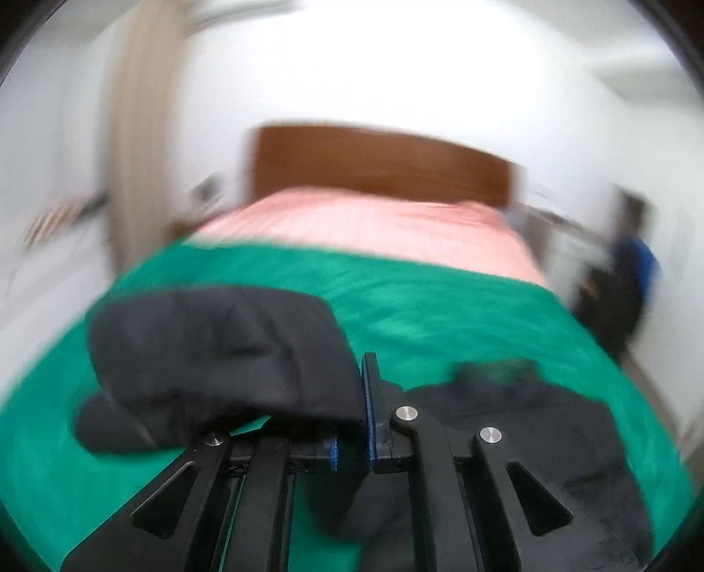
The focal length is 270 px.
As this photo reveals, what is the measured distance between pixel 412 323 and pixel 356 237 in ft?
2.381

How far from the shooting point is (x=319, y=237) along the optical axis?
4.092 feet

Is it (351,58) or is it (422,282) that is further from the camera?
(351,58)

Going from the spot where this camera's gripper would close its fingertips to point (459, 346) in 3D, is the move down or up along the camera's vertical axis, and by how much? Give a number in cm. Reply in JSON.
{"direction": "down", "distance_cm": 10.6}

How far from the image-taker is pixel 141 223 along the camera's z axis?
1.495m

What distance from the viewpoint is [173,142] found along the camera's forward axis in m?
1.628

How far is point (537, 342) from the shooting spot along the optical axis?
0.673m

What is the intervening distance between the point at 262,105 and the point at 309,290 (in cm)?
175.3

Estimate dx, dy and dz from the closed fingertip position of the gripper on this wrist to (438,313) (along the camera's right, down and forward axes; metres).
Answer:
(0.260, 0.034, 0.639)

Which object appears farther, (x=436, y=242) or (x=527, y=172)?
(x=527, y=172)

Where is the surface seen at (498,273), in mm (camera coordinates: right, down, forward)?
(739, -85, 1210)

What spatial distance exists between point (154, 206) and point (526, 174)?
10.114 feet

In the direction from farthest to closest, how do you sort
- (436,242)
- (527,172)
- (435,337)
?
(527,172)
(436,242)
(435,337)

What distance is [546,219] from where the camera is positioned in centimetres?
172.9

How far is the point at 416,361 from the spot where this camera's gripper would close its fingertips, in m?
0.484

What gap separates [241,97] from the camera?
160.0cm

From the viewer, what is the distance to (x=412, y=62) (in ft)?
4.959

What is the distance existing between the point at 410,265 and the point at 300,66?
177.4 cm

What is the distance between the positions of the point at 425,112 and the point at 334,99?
69.6cm

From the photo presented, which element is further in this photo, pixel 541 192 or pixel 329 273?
pixel 541 192

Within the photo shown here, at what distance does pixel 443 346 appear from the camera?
0.629 m

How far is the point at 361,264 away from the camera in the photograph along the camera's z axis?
3.240 feet

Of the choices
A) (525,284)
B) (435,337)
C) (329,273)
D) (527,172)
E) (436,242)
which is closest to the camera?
(435,337)

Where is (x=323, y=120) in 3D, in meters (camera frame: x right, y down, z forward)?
(-0.198, -1.257, 1.729)

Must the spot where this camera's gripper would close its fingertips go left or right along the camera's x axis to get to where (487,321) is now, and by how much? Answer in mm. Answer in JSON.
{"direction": "right", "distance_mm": 418}

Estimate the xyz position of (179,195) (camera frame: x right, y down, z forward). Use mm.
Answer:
(-1438, -799, 1875)

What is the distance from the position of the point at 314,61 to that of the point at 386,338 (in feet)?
6.787
